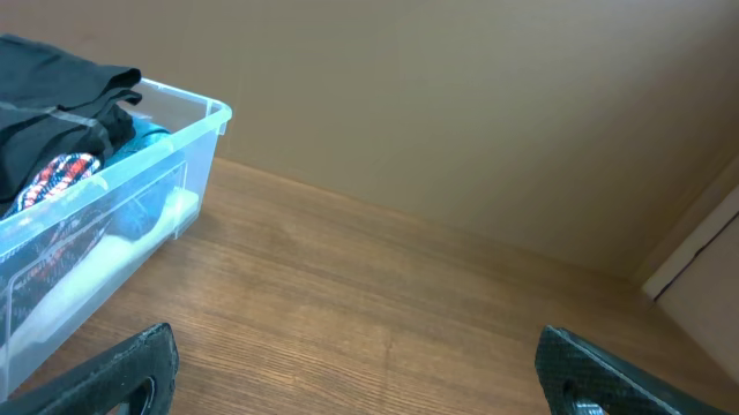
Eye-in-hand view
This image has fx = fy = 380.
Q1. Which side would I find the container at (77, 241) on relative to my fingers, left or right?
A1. left

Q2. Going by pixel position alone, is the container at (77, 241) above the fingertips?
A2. yes

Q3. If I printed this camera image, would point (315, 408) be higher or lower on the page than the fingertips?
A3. lower

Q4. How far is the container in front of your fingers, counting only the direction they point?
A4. 138 mm

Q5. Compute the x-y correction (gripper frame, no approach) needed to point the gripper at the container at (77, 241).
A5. left by 189 mm; down by 51 mm

